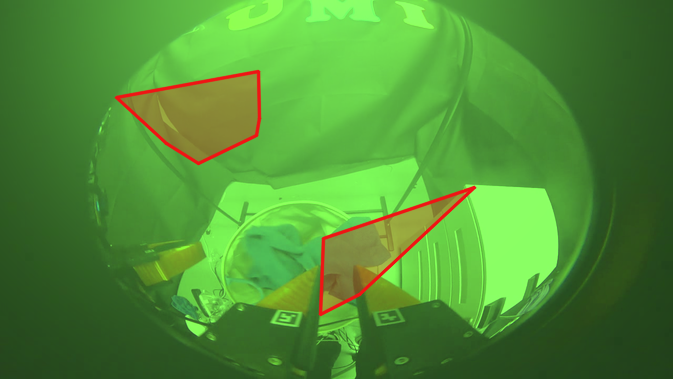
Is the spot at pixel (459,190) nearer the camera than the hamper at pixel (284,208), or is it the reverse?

hamper at pixel (284,208)

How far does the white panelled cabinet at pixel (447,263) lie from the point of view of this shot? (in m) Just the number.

0.324

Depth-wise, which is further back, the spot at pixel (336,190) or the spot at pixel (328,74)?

spot at pixel (336,190)

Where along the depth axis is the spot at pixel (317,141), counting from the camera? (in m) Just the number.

0.844

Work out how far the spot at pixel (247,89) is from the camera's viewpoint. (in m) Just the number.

0.535

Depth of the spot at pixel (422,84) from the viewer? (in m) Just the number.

0.630

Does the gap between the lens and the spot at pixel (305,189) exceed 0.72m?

yep

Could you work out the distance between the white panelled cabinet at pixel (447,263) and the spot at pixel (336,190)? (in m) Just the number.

0.757

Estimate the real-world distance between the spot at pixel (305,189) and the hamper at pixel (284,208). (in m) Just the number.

0.572

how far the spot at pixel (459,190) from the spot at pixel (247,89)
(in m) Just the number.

1.292

